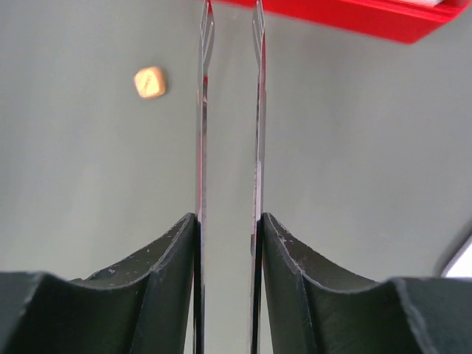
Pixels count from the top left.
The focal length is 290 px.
the red tray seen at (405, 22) distance along gripper axis - 0.171 m
side shift to align with the red tray - 0.145 m to the right
